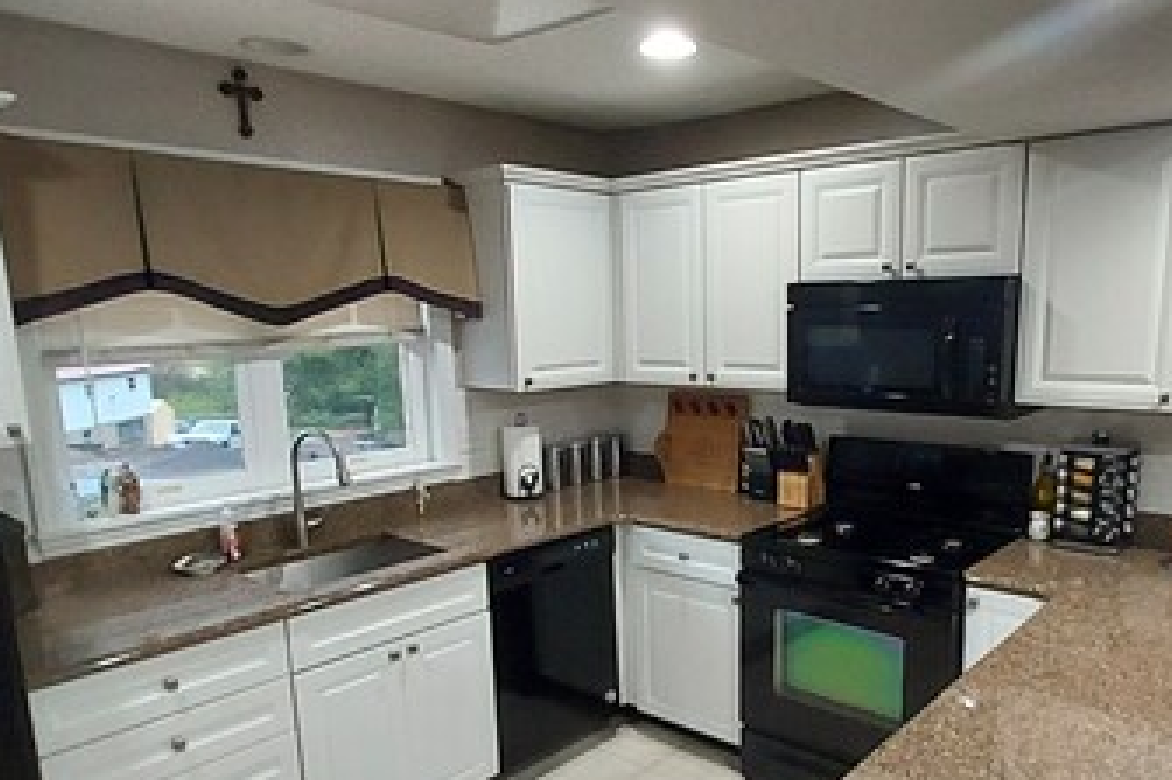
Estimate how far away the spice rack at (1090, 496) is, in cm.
257.6
